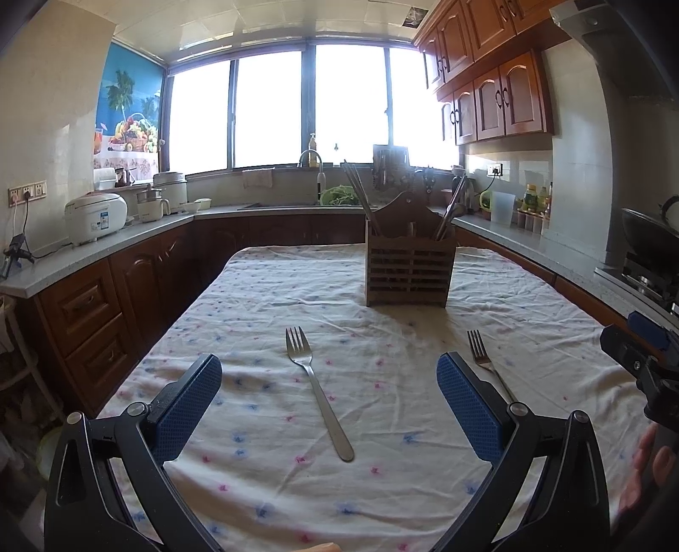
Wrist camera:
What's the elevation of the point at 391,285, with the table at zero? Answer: around 3.4 cm
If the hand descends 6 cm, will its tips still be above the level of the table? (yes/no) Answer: yes
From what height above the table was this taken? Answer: around 19.5 cm
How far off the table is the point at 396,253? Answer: around 8.7 cm
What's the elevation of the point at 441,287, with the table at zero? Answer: around 3.2 cm
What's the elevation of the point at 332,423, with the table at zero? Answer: around 0.0 cm
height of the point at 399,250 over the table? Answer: around 9.1 cm
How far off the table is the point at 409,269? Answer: around 6.2 cm
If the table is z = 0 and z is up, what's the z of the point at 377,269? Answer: around 6.0 cm
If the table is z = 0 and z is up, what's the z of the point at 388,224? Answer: around 12.2 cm
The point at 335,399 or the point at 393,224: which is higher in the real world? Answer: the point at 393,224
